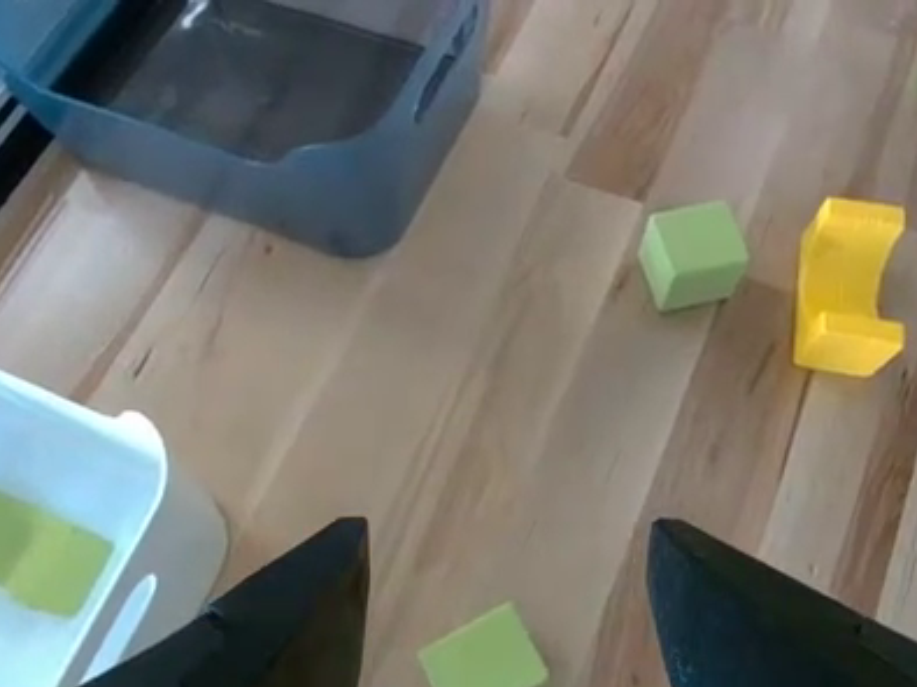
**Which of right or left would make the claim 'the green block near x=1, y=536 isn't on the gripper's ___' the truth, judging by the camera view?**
Right

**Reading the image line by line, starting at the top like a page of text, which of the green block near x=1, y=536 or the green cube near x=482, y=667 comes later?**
The green cube

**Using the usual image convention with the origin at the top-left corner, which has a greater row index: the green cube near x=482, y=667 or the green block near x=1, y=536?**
The green cube

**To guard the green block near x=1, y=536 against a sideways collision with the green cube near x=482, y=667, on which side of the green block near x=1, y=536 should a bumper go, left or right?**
Right

